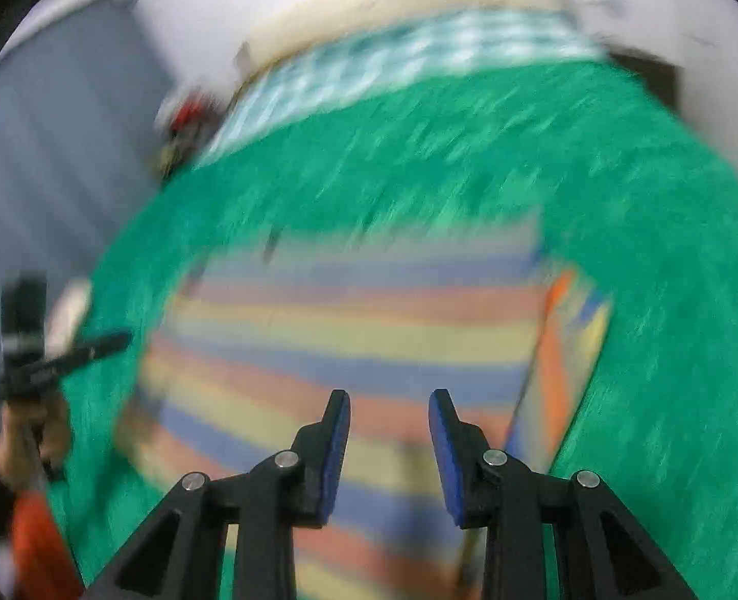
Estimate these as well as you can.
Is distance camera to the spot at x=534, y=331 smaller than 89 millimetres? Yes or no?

No

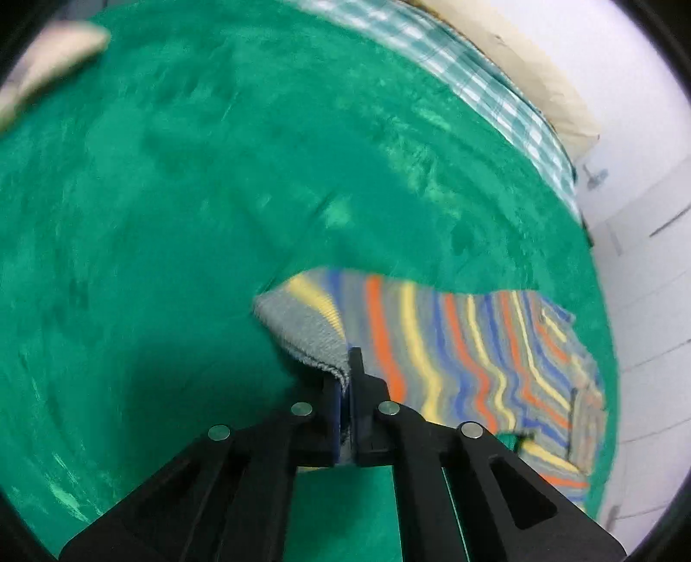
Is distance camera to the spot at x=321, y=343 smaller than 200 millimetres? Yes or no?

Yes

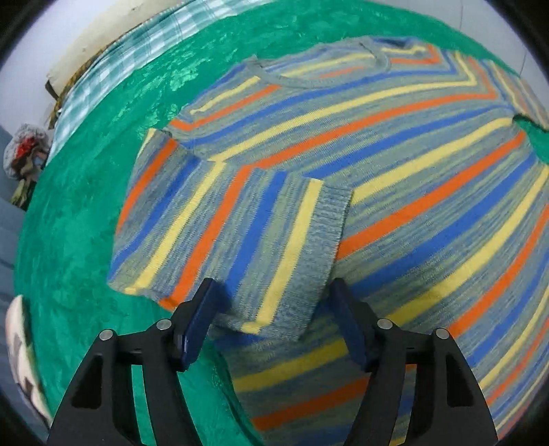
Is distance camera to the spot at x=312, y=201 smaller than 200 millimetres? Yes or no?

Yes

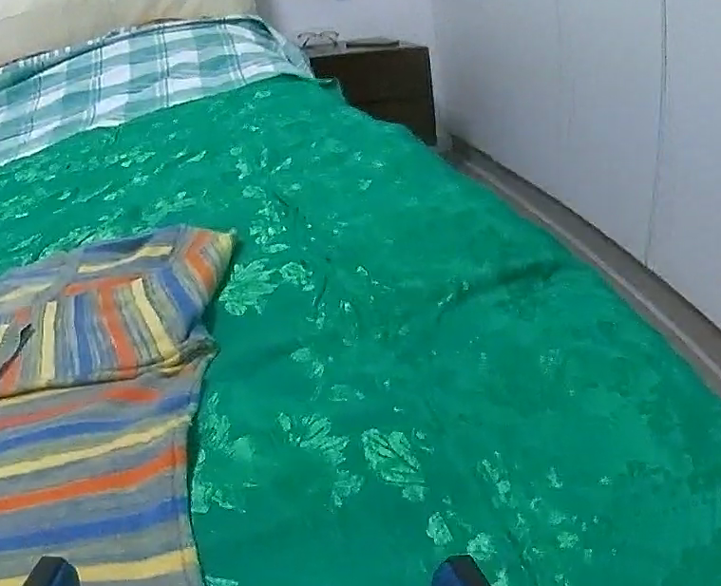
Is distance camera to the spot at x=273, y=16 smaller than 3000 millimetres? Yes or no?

Yes

